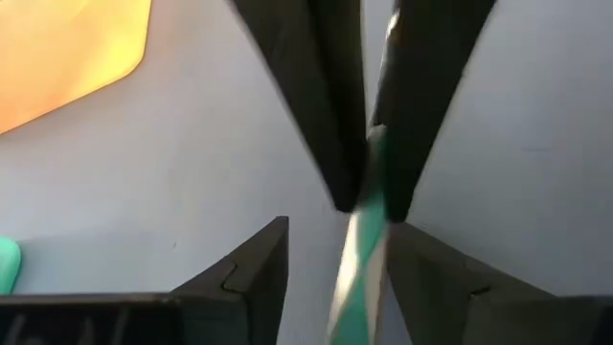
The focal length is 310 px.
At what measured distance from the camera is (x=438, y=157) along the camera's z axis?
4.27 inches

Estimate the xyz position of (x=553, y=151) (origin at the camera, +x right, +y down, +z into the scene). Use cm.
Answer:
(7.7, -0.7, 9.7)

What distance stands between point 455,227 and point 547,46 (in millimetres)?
78

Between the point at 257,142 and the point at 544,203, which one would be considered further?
the point at 257,142

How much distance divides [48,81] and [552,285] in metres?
0.307

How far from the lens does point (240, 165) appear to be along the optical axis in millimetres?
137

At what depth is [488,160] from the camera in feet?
0.336

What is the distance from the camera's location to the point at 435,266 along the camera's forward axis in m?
0.071

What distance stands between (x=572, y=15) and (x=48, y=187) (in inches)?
10.50

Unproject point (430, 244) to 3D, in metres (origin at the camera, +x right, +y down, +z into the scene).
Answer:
(0.032, 0.018, 0.081)

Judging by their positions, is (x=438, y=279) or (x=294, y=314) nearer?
(x=438, y=279)

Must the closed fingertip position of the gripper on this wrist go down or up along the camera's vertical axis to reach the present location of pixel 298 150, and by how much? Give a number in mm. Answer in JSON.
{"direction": "up", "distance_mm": 29}

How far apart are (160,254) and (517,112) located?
0.484ft

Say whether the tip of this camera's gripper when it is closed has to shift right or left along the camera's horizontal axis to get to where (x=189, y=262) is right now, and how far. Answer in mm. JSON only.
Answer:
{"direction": "left", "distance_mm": 58}

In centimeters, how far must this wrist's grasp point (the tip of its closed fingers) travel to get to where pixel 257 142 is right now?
5.6

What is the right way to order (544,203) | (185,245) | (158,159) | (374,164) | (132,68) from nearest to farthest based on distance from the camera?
(374,164)
(544,203)
(185,245)
(158,159)
(132,68)

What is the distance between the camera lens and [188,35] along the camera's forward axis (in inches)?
7.88

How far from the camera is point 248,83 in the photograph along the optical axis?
0.521 ft

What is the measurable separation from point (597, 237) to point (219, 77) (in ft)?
0.555

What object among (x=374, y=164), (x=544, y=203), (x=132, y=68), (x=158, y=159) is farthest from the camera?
(x=132, y=68)

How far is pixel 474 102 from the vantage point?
0.371 ft

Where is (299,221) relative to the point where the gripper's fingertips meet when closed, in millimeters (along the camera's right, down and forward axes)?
(-14, -2, 6)

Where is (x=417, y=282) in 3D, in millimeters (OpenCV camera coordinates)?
(28, 28, 80)

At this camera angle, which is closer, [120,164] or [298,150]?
[298,150]

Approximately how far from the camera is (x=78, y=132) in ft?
0.636

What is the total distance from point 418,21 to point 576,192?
3.31 inches

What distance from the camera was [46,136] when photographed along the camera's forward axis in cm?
20.5
